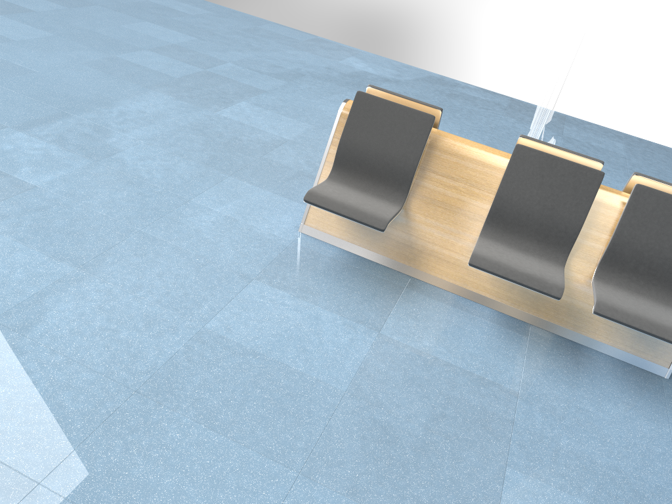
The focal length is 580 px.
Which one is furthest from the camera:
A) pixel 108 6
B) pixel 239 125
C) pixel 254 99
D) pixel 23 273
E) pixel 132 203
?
pixel 108 6

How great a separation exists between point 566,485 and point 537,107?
2.60m

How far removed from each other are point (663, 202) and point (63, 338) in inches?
118

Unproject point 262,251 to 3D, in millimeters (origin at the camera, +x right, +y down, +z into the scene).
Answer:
(-429, -6, 3409)

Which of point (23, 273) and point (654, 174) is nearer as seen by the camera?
point (23, 273)

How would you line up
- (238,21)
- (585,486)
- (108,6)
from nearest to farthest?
1. (585,486)
2. (108,6)
3. (238,21)

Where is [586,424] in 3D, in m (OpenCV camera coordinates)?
(1.18, 0.81, 2.75)

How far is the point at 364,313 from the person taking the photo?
3.11 metres

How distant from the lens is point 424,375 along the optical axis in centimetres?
280

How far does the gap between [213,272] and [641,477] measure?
7.38ft

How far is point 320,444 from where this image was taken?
2.31m

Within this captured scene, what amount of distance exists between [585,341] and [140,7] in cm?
709

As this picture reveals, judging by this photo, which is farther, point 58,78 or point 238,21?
point 238,21

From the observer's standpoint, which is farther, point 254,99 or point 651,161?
point 651,161

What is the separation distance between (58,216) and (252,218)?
3.66 ft

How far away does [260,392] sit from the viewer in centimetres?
248

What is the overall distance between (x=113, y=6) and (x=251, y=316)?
6.26 m

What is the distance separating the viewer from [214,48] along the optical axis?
6836 mm

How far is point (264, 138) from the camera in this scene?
4864 millimetres

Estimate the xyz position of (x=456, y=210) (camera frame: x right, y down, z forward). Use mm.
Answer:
(705, -244, 3407)

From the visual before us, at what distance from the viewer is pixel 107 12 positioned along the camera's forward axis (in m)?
7.20

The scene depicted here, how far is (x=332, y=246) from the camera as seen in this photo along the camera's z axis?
3621mm

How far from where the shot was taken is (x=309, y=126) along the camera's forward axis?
5.31 meters
